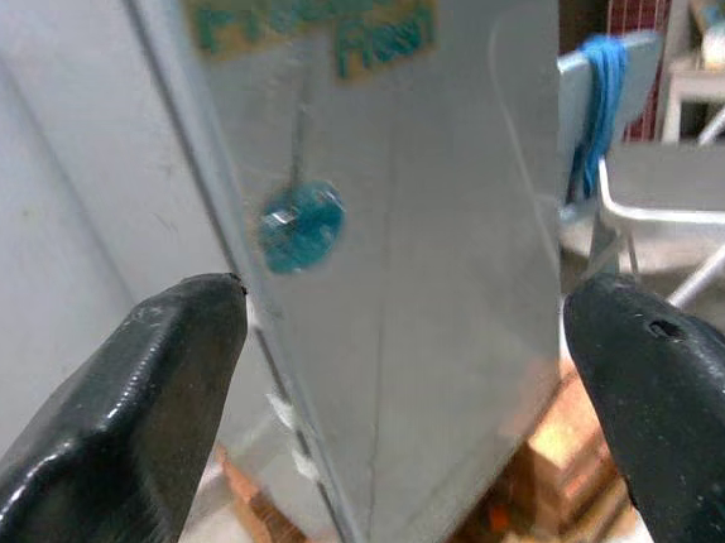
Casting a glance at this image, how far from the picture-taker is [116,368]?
0.066 meters

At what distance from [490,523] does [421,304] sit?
0.562 meters

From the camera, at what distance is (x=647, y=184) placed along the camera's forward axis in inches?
36.19

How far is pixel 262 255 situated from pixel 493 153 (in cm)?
27.7

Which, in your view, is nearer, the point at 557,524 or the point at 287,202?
the point at 287,202

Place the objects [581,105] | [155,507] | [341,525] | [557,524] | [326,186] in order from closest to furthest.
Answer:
1. [155,507]
2. [326,186]
3. [341,525]
4. [557,524]
5. [581,105]

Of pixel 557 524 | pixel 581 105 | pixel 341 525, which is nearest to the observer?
pixel 341 525

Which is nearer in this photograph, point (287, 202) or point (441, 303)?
point (287, 202)

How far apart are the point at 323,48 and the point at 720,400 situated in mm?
325

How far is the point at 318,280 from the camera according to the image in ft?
1.254

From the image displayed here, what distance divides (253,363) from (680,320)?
14.50 inches

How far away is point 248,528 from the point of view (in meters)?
0.910

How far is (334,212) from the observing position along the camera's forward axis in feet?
1.228

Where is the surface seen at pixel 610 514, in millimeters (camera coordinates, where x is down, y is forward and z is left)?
(381, 788, -389)

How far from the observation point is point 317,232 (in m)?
0.369

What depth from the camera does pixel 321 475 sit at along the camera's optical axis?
0.457m

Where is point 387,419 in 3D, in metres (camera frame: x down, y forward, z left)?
(0.140, 0.483, -0.023)

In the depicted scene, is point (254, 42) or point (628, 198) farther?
point (628, 198)

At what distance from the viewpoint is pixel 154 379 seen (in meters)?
0.065

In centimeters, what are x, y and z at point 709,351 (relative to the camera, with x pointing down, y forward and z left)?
(1.1, 6.8, -4.7)

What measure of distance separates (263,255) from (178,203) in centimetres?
6.8

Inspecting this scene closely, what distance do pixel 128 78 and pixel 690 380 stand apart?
1.055ft

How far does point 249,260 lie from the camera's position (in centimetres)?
33.5
